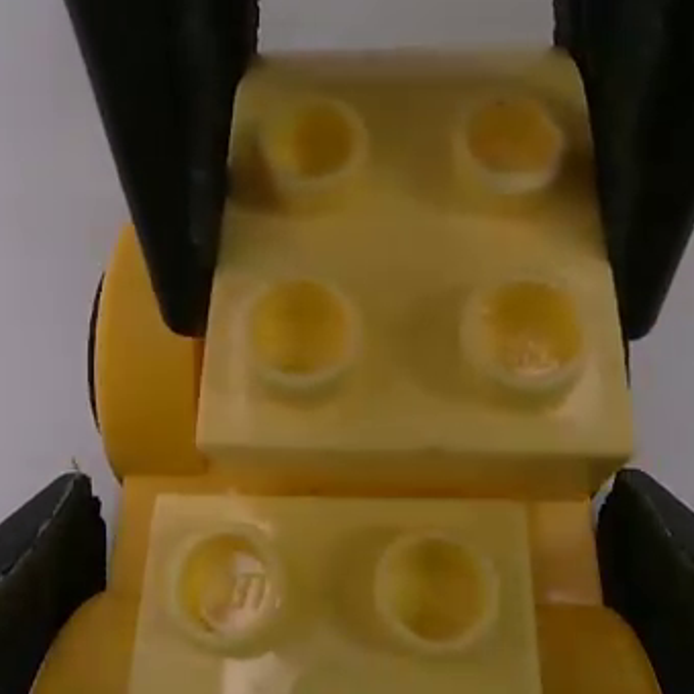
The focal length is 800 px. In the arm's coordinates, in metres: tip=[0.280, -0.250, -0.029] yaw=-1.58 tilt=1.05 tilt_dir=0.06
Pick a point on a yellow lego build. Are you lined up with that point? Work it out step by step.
Yellow lego build: pixel (325, 682)
Spot straight below the gripper: (335, 523)
Gap right in the image ~ 0.003 m
Gap up in the image ~ -0.019 m
Image right, in the arm's axes = (cos(yaw), sin(yaw)) = (cos(-1.58), sin(-1.58)) = (-0.009, -1.000)
Image up, in the arm's axes = (-sin(yaw), cos(yaw)) = (1.000, -0.009)
Move = gap right * image right + gap up * image up = 0.003 * (-0.009, -1.000) + (-0.019) * (1.000, -0.009) = (-0.019, -0.003) m
Target = tip + move = (0.280, -0.250) + (-0.019, -0.003) = (0.261, -0.253) m
Distance to move = sqrt((-0.019)**2 + (-0.003)**2) = 0.019 m
Lined up (within 0.02 m)? 0.019 < 0.02, so yes
